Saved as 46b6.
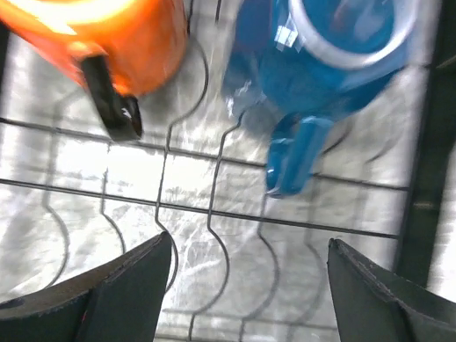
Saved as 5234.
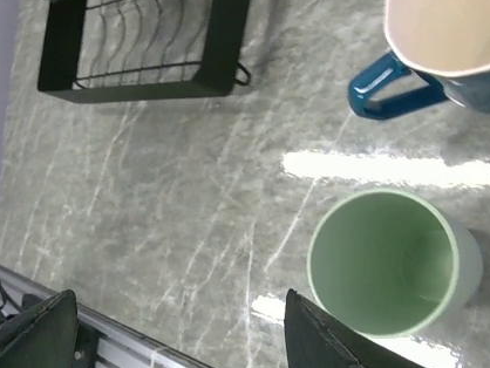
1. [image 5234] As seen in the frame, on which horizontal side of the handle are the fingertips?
left
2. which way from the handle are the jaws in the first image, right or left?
right
